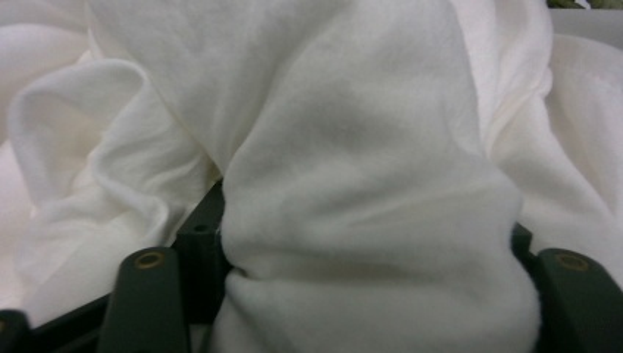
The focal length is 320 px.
Of pixel (59, 219) and pixel (254, 262), the one in front from the camera's view is pixel (254, 262).
The distance from the camera to pixel (159, 163) is 4 inches.
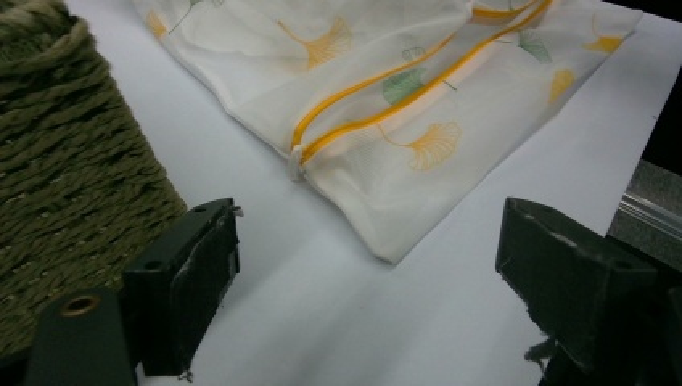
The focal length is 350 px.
Of pixel (135, 280) and pixel (435, 280), the one in front from the camera's view is pixel (135, 280).
The distance from the camera to pixel (113, 213) is 5 inches.
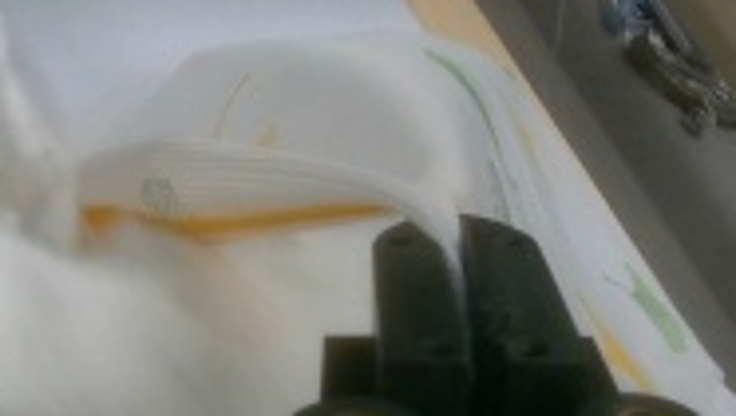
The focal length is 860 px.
Of pixel (369, 362) and pixel (702, 140), the one in front from the camera's view is pixel (369, 362).
The distance from the camera to pixel (623, 156) is 84 inches.
